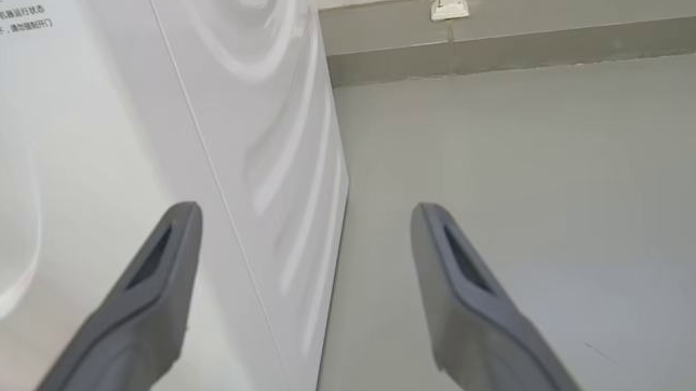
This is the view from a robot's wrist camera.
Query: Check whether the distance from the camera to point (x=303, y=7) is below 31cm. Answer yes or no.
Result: No.
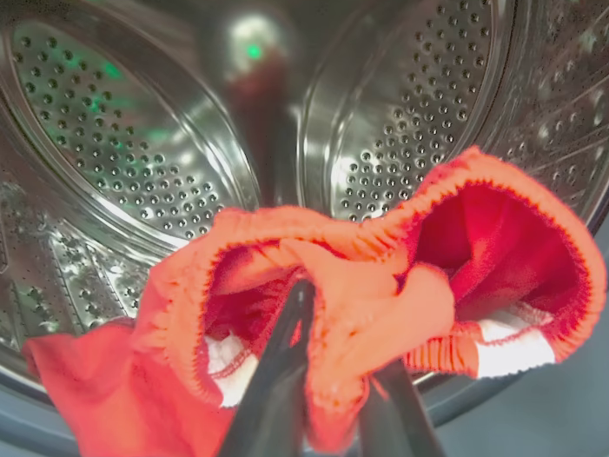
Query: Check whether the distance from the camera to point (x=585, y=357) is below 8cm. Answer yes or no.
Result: No.
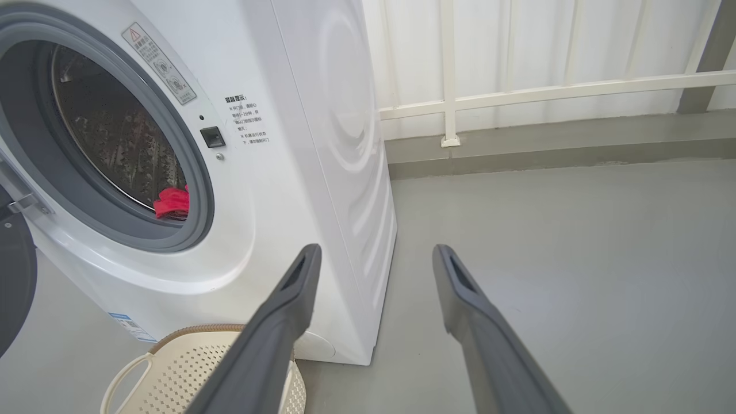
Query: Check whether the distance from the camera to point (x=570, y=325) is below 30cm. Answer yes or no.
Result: No.
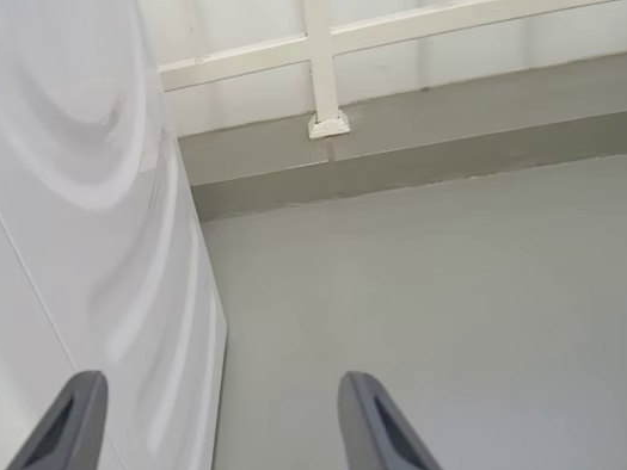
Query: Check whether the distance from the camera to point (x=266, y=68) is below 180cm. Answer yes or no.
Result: Yes.
